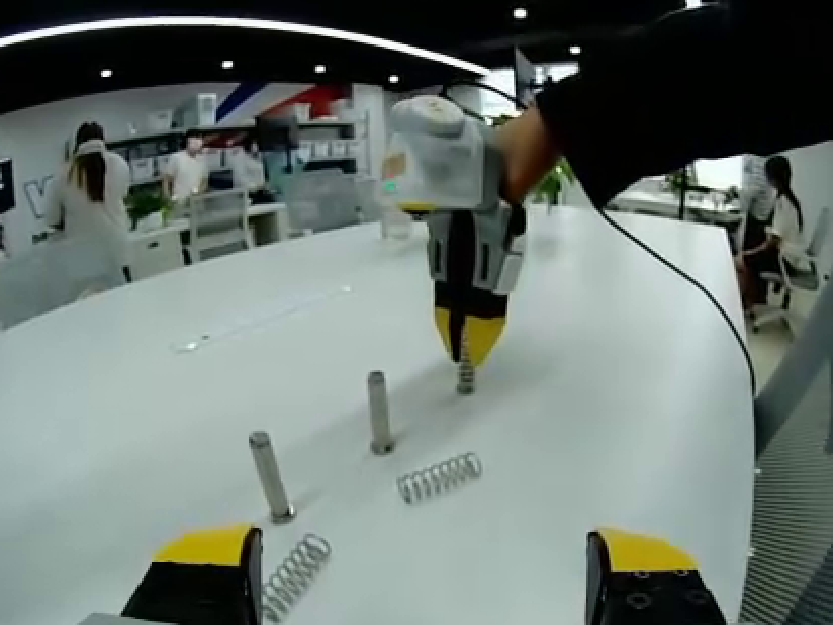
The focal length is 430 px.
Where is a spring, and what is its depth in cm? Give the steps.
Pixel: (445, 476)
Edges: (401, 491), (480, 463)
Size in pixels = √((480 − 401)² + (491 − 463)²) = 84 px
Actual size ≈ 5.3 cm
Distance from the camera = focal length × actual size ÷ size in pixels = 430 × 5.3 ÷ 84 = 27.1 cm
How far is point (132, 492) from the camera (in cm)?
23.4
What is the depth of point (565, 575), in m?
0.18
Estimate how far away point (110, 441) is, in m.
0.29
